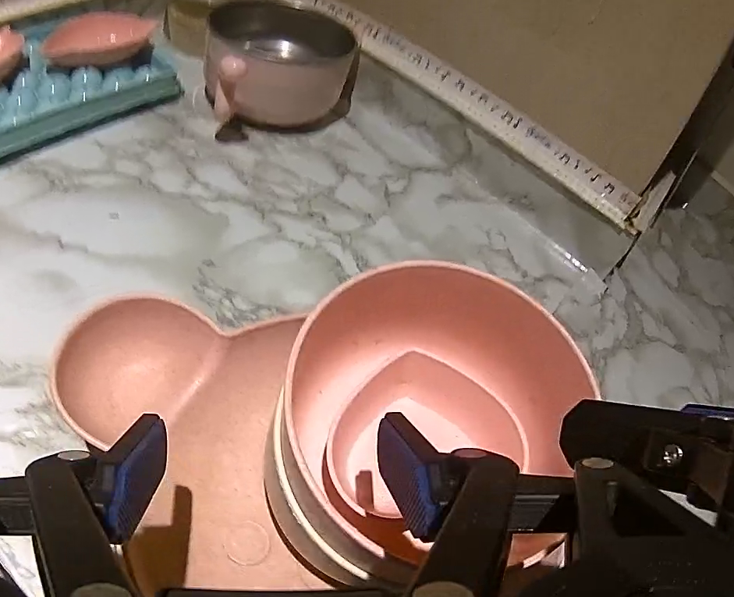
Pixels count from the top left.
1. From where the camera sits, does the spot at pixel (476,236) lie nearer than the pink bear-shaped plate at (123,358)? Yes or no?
no
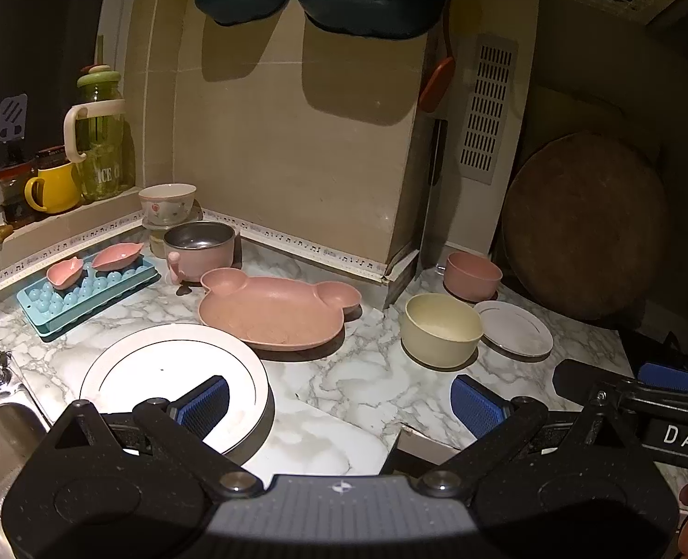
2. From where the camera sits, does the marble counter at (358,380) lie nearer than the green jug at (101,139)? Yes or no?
yes
